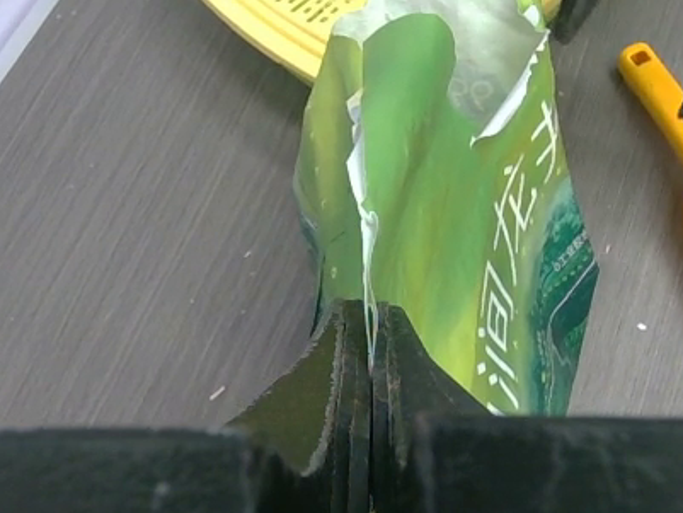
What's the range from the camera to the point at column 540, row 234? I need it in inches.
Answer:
About 11.1 inches.
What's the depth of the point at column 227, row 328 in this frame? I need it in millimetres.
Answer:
Maybe 447 millimetres.
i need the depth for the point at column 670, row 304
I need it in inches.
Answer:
Roughly 16.0 inches.
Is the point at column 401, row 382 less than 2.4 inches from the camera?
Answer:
No
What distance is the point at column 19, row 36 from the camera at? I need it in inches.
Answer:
I'd say 21.9 inches.
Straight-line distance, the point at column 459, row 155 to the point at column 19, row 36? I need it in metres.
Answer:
Estimated: 0.486 metres.
